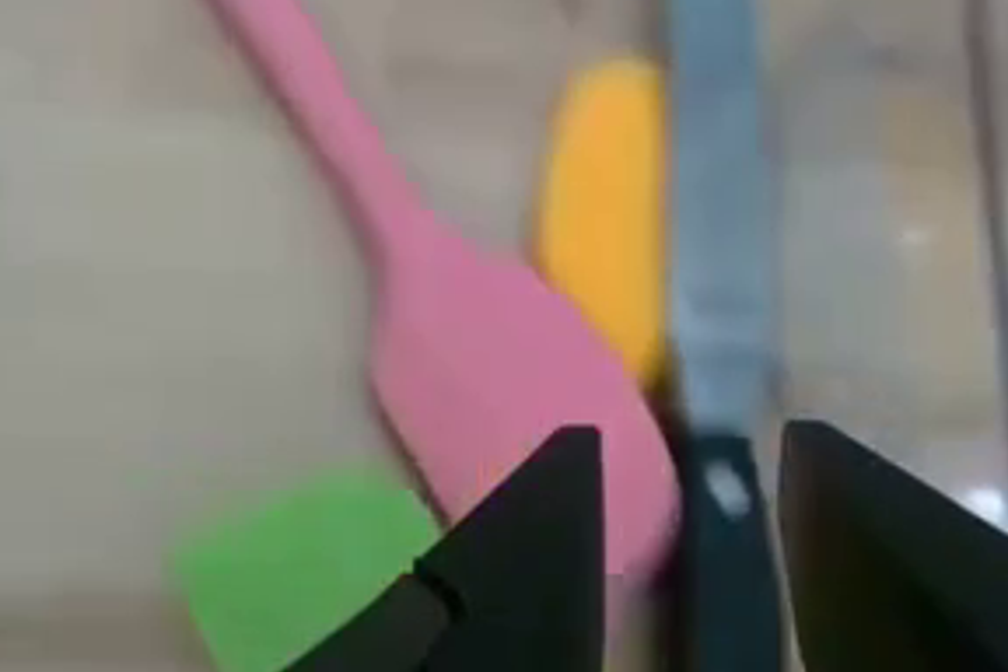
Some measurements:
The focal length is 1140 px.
What's the 3D distance the pink spatula at (393, 222) to the steel-bladed knife at (712, 148)? In m, please.
About 0.067 metres.
Can you estimate how wide the yellow utensil at (596, 197) actually is? In m, please.
Best guess: 0.025 metres.
What's the depth to the yellow utensil at (596, 197)? In m, please.
Looks like 0.223 metres.
